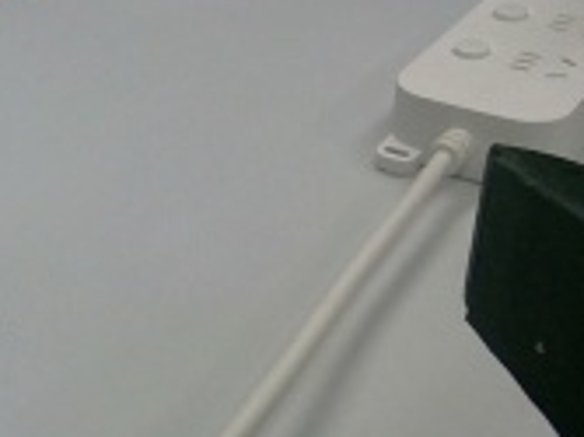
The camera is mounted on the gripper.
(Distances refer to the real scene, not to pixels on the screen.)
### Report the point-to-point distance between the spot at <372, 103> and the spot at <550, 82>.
approximately 0.083 m

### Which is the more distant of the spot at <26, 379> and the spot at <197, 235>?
the spot at <197, 235>

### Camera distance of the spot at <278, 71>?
approximately 0.389 m

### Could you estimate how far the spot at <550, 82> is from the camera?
approximately 0.303 m

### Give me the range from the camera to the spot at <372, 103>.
approximately 0.360 m

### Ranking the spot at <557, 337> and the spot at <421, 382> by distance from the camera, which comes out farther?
the spot at <421, 382>

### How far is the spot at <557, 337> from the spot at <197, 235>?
approximately 0.193 m

